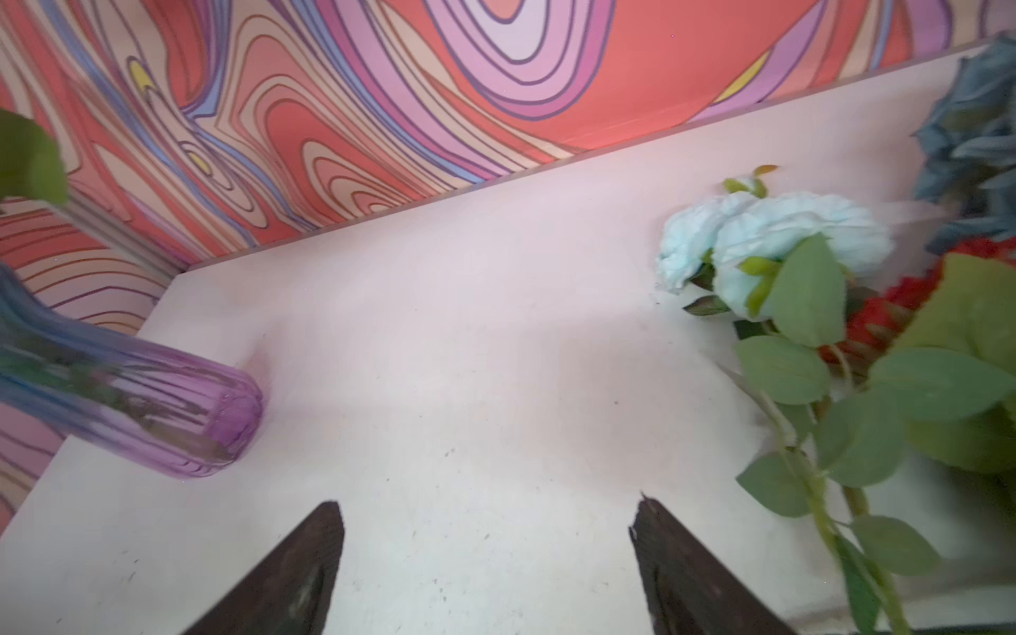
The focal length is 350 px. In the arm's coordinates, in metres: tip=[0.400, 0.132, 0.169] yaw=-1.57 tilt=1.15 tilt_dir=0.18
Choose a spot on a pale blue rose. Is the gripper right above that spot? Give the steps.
Pale blue rose: pixel (693, 226)
Where the gripper would land: (581, 565)
Gap right in the picture ~ 0.114 m
Gap up in the picture ~ 0.171 m
Picture right, in the arm's axes = (cos(yaw), sin(yaw)) = (cos(-1.57), sin(-1.57)) = (0.001, -1.000)
Picture up, in the arm's axes = (-sin(yaw), cos(yaw)) = (1.000, 0.001)
Move = gap right * picture right + gap up * picture up = 0.114 * (0.001, -1.000) + 0.171 * (1.000, 0.001) = (0.171, -0.114) m
Target = tip + move = (0.400, 0.132) + (0.171, -0.114) = (0.571, 0.018) m
Distance to move = sqrt(0.171**2 + (-0.114)**2) = 0.206 m
Lined up (within 0.02 m)? 0.206 >= 0.02, so no
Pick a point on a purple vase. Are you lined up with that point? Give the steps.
Purple vase: pixel (171, 408)
Where the gripper would land: (581, 565)
Gap right in the picture ~ -0.324 m
Gap up in the picture ~ 0.114 m
Picture right, in the arm's axes = (cos(yaw), sin(yaw)) = (cos(-1.57), sin(-1.57)) = (0.001, -1.000)
Picture up, in the arm's axes = (-sin(yaw), cos(yaw)) = (1.000, 0.001)
Move = gap right * picture right + gap up * picture up = -0.324 * (0.001, -1.000) + 0.114 * (1.000, 0.001) = (0.114, 0.324) m
Target = tip + move = (0.400, 0.132) + (0.114, 0.324) = (0.514, 0.456) m
Distance to move = sqrt(0.114**2 + 0.324**2) = 0.343 m
Lined up (within 0.02 m)? 0.343 >= 0.02, so no
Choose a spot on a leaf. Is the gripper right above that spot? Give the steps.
Leaf: pixel (809, 287)
Where the gripper would land: (581, 565)
Gap right in the picture ~ 0.142 m
Gap up in the picture ~ 0.099 m
Picture right, in the arm's axes = (cos(yaw), sin(yaw)) = (cos(-1.57), sin(-1.57)) = (0.001, -1.000)
Picture up, in the arm's axes = (-sin(yaw), cos(yaw)) = (1.000, 0.001)
Move = gap right * picture right + gap up * picture up = 0.142 * (0.001, -1.000) + 0.099 * (1.000, 0.001) = (0.099, -0.142) m
Target = tip + move = (0.400, 0.132) + (0.099, -0.142) = (0.499, -0.010) m
Distance to move = sqrt(0.099**2 + (-0.142)**2) = 0.173 m
Lined up (within 0.02 m)? 0.173 >= 0.02, so no
